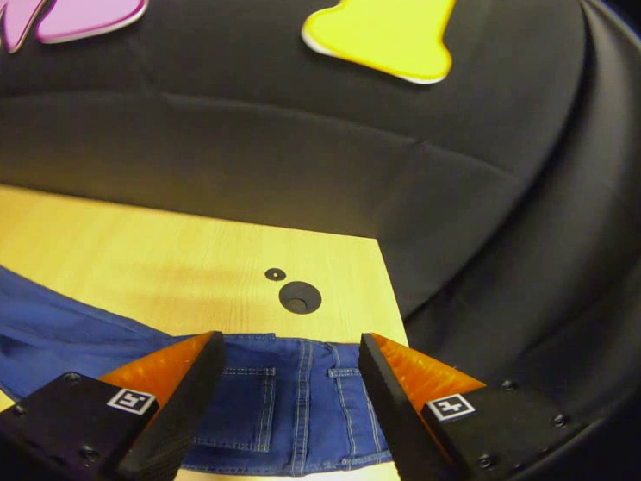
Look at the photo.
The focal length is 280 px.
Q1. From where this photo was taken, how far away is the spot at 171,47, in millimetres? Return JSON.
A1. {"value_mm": 174}

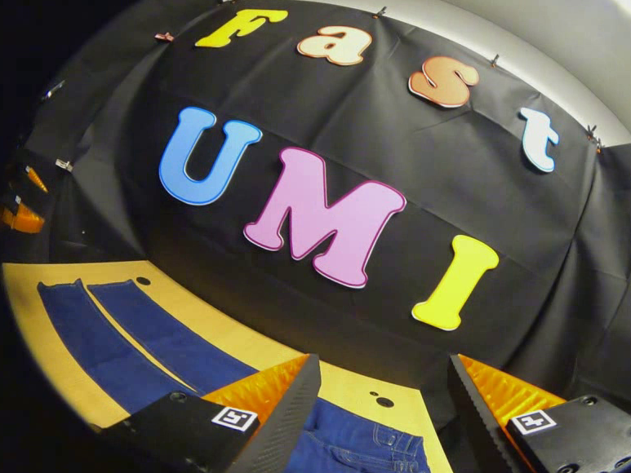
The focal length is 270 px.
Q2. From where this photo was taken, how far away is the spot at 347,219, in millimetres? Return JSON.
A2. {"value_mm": 677}

